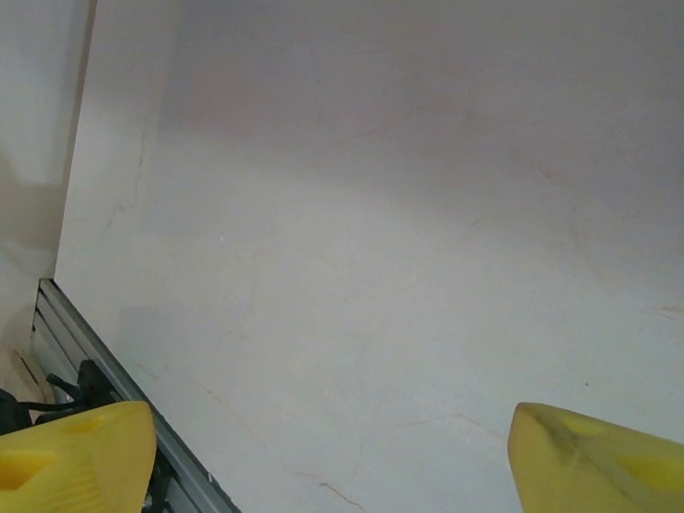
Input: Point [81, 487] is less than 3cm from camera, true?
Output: no
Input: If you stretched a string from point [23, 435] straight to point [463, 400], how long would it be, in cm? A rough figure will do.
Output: 17cm
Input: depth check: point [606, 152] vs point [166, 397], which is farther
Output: point [166, 397]
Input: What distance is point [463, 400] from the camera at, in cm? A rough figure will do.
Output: 21cm
